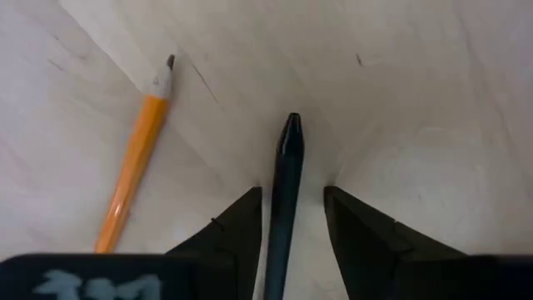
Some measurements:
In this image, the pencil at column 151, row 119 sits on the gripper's left.
